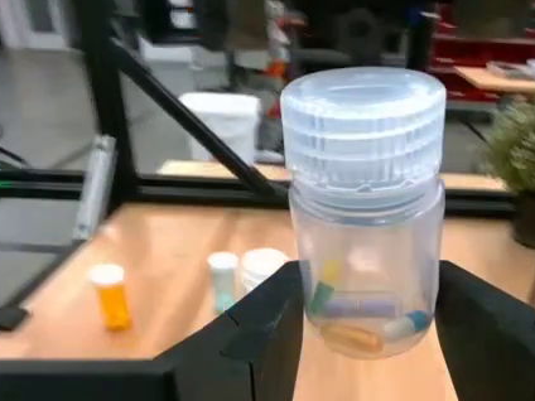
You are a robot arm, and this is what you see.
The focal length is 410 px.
What translation, sideways and vertical only, points the jaws at the ribbed white cap at (362, 111)?
Answer: The offset is 4 mm left and 46 mm up.
